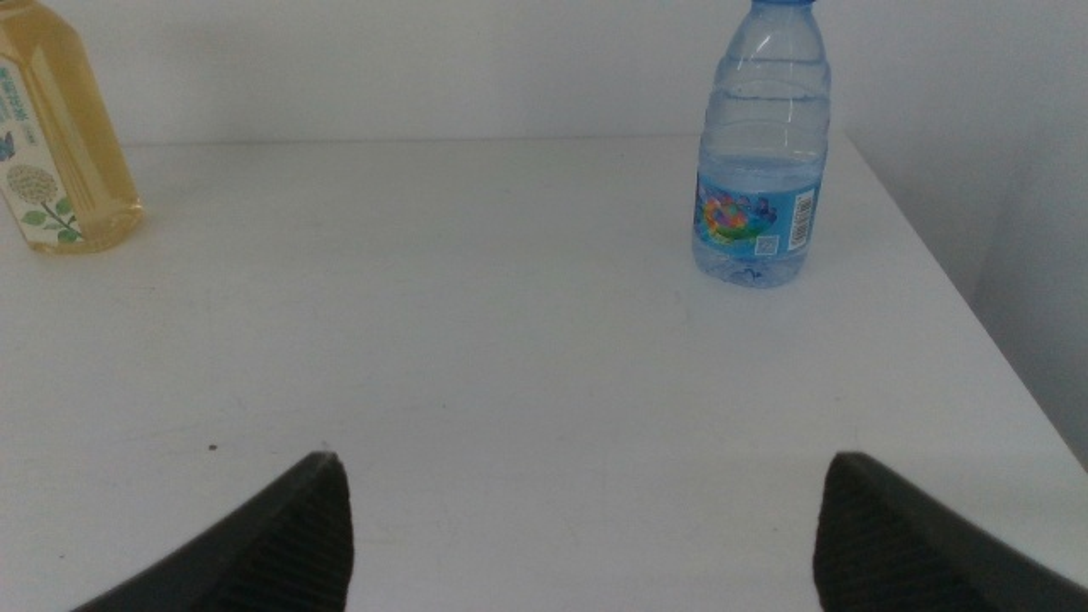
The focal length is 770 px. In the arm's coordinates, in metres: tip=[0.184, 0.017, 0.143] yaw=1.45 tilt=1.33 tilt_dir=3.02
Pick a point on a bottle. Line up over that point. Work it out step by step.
Bottle: at (769, 109)
Where the gripper would land: below the image
Offset right in the image ≈ 0.104 m
Offset up in the image ≈ 0.292 m
Image right, in the arm's axes = (cos(yaw), sin(yaw)) = (cos(1.45), sin(1.45)) = (0.121, 0.993)
Image up, in the arm's axes = (-sin(yaw), cos(yaw)) = (-0.993, 0.121)
Move = offset right * image right + offset up * image up = 0.104 * (0.121, 0.993) + 0.292 * (-0.993, 0.121) = (-0.277, 0.139) m
Target = tip + move = (0.184, 0.017) + (-0.277, 0.139) = (-0.093, 0.156) m
Distance to move = sqrt((-0.277)^2 + 0.139^2) = 0.310 m
Lined up already (within 0.02 m)? 0.310 >= 0.02, so no
